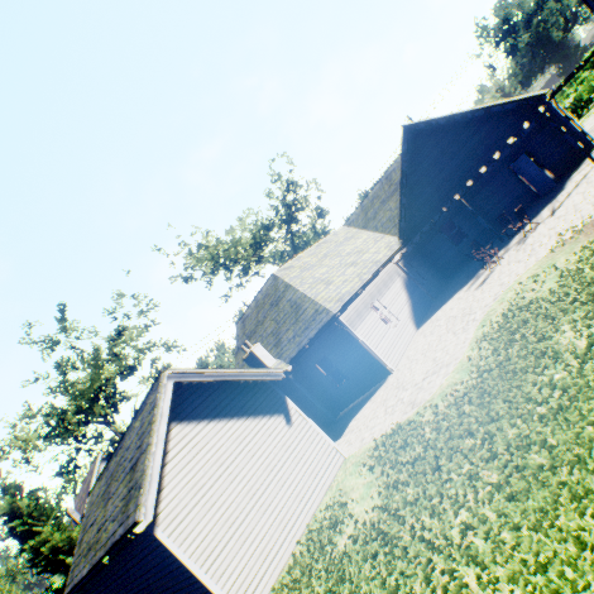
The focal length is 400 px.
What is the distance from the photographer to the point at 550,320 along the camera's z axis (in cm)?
806

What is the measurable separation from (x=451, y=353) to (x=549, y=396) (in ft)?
19.8

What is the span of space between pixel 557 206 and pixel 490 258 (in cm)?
366

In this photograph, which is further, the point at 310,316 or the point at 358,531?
the point at 310,316

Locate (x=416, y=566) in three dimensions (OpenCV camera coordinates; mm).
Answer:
(1781, 3983, 5801)

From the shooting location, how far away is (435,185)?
22.1 metres

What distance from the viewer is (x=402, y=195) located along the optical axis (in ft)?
75.2

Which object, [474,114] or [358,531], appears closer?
[358,531]

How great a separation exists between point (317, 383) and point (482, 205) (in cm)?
1306

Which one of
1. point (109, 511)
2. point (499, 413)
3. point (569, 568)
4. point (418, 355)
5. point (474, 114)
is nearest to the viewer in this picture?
point (569, 568)

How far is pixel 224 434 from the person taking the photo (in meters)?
11.5

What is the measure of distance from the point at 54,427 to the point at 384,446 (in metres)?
26.7

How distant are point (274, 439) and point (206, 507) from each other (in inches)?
105

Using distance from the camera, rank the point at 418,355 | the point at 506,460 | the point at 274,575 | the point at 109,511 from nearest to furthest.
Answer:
1. the point at 506,460
2. the point at 274,575
3. the point at 109,511
4. the point at 418,355

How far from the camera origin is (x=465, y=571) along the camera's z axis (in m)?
4.81

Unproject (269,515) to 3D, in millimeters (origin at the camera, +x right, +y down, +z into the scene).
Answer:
(-661, 5739, 10749)

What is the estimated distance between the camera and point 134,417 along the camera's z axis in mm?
13155

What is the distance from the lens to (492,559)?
4.61 m

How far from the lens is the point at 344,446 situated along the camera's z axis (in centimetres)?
1405

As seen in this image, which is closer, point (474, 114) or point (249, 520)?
point (249, 520)

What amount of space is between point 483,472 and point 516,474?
0.78 metres

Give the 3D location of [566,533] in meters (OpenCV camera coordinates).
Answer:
(2.85, 2.50, 3.99)

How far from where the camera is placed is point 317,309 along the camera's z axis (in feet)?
59.2
